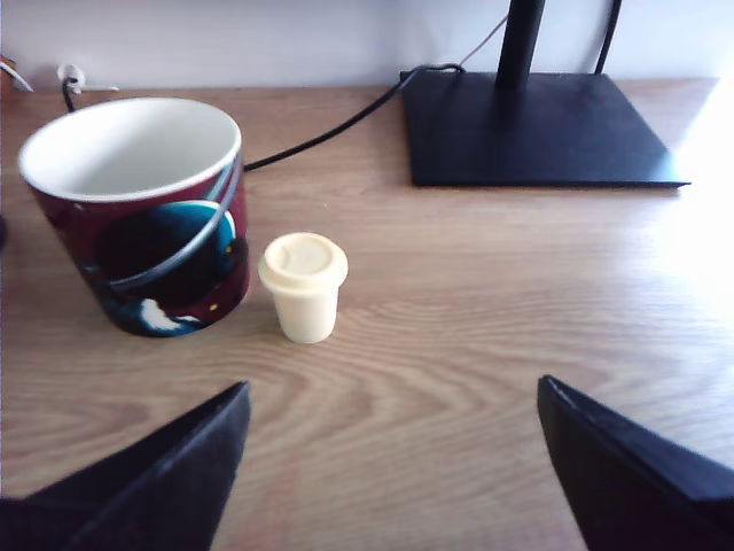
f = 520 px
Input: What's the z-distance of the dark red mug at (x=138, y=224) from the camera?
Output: 19.0cm
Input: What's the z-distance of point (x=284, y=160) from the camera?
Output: 36.6cm
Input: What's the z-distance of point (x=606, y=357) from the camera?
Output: 23.6cm
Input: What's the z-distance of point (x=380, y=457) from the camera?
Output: 19.7cm
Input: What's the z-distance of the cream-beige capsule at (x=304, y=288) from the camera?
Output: 20.9cm
